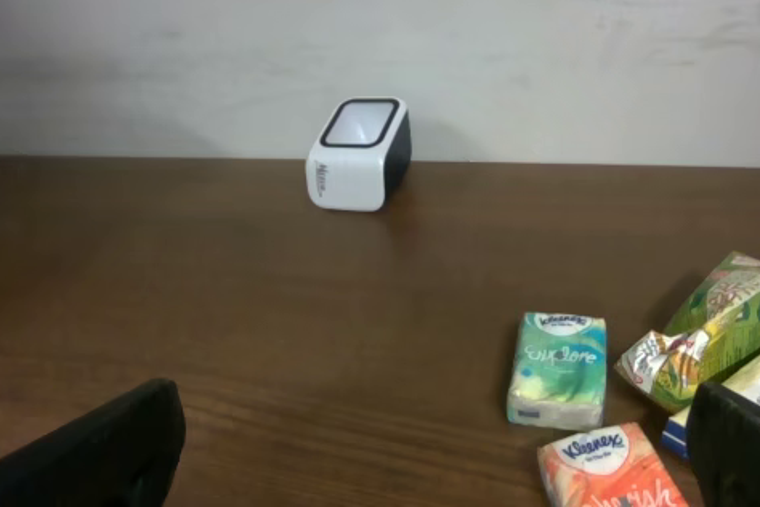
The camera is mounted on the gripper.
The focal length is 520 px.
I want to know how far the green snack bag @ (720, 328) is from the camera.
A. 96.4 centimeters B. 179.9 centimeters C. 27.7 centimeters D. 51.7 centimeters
C
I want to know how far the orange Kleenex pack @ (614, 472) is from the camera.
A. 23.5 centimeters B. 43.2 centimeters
A
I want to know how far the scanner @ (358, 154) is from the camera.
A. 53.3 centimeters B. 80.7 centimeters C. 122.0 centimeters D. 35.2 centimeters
A
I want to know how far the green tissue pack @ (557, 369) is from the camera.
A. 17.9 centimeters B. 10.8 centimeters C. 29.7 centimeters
C
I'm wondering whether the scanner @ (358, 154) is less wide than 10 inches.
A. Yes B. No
A
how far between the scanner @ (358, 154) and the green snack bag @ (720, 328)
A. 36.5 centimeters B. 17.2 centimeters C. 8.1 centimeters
A
